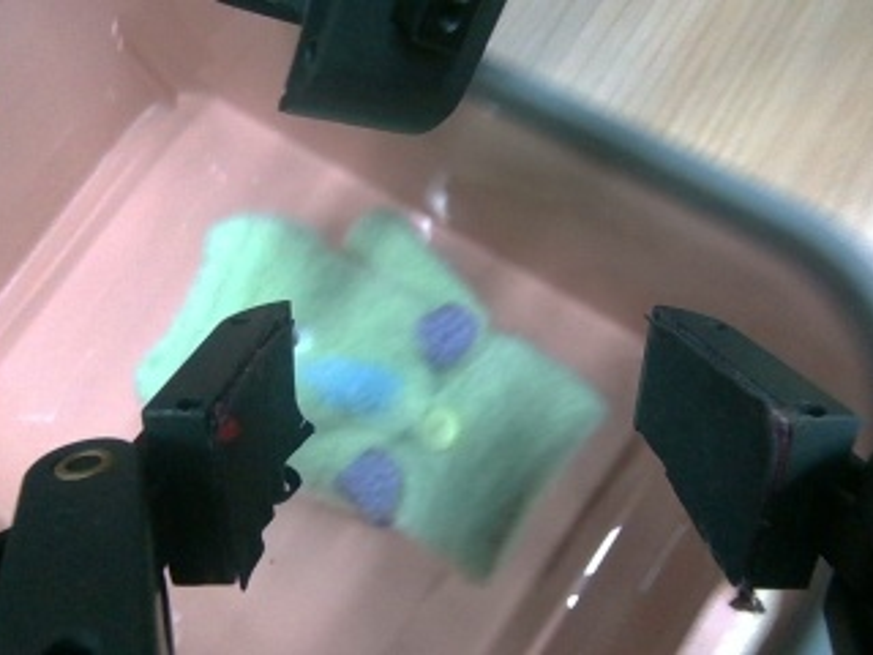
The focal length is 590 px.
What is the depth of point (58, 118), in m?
0.217
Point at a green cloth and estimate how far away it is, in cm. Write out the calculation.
Position in the image: (451, 416)
Opposite edges: (203, 267), (557, 467)
Span in the image = sqrt((557 - 203)**2 + (467 - 267)**2) = 407 px
True span ~ 10.8 cm
Depth = focal length * true span / span in the image = 590 * 10.8 / 407 = 15.7 cm
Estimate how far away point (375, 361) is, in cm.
15.5
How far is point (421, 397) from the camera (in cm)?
15.2
